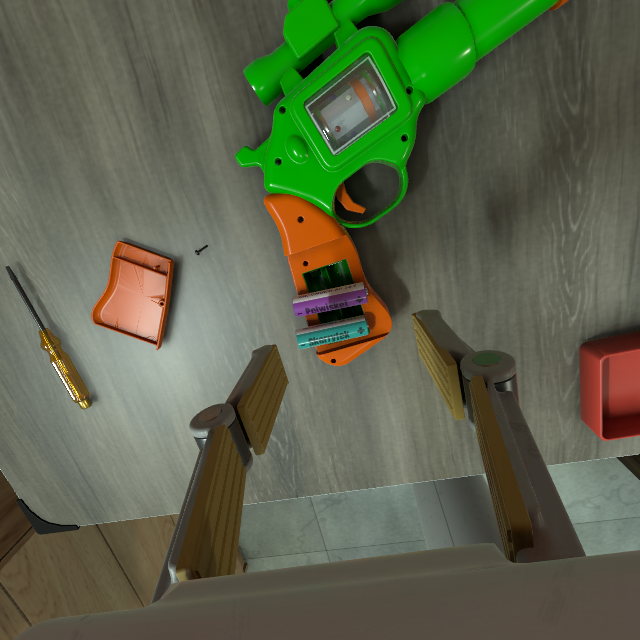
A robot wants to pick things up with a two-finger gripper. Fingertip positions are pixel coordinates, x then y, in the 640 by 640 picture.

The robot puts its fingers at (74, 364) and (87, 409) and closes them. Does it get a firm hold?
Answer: No

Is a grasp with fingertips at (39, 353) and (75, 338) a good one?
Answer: Yes

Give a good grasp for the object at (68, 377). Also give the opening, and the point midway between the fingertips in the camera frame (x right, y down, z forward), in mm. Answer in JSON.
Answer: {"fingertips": [[35, 344], [71, 334]], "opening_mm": 35, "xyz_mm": [-223, 16, 294]}

